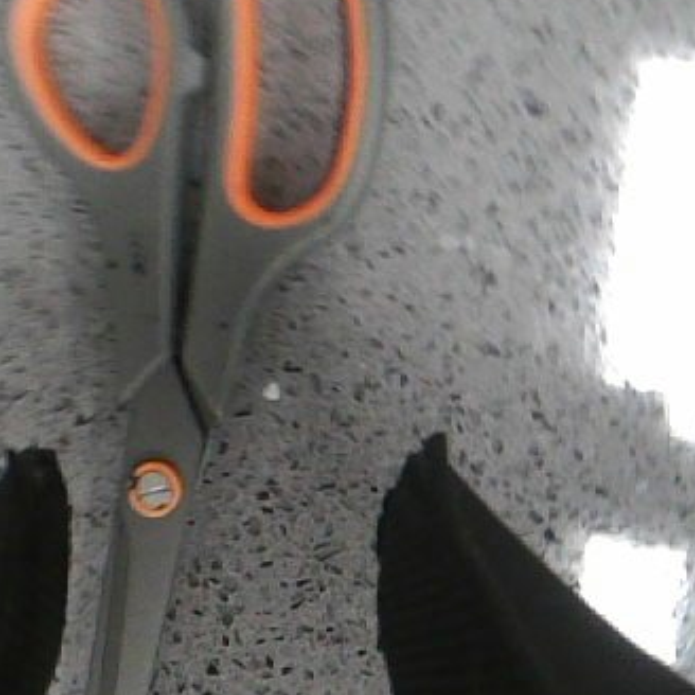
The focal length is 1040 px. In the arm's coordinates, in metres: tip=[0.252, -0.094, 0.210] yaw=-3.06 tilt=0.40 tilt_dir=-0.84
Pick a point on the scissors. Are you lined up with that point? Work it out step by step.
Scissors: at (179, 331)
Going straight down, the gripper lands at: (331, 387)
Gap right in the image ≈ -0.029 m
Gap up in the image ≈ 0.010 m
Image right, in the arm's axes = (cos(yaw), sin(yaw)) = (cos(-3.06), sin(-3.06)) = (-0.997, -0.082)
Image up, in the arm's axes = (-sin(yaw), cos(yaw)) = (0.082, -0.997)
Move = gap right × image right + gap up × image up = -0.029 × (-0.997, -0.082) + 0.010 × (0.082, -0.997) = (0.030, -0.008) m
New position = tip + move = (0.252, -0.094) + (0.030, -0.008) = (0.282, -0.102) m
Distance to move = √(0.030² + (-0.008)²) = 0.031 m
Lined up (within 0.02 m)? 0.031 ≥ 0.02, so no
